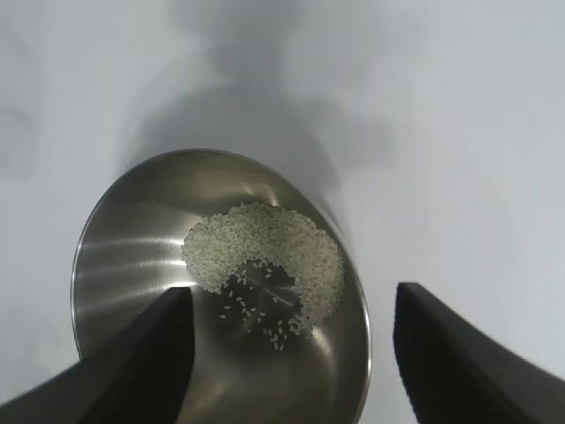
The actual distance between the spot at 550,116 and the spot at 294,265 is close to 178 millimetres.
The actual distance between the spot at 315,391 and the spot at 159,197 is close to 156 millimetres.
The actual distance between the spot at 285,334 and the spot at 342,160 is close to 123 millimetres.
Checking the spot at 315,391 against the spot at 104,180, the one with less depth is the spot at 315,391.
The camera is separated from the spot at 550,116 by 263 millimetres.
